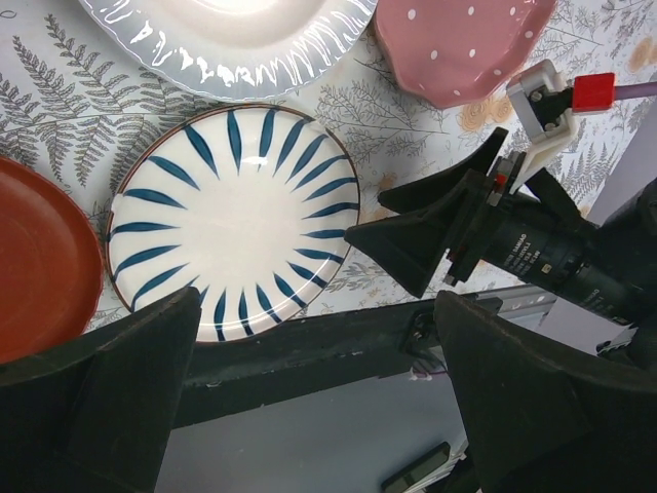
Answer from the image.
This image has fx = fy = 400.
The distance between the camera and the white plate at <233, 50> comes out to 0.223 metres.
To grasp the pink scalloped plate at <453, 50>, the jaws have to slide right.
With respect to the fingers, the white plate at <233, 50> is located on the left.
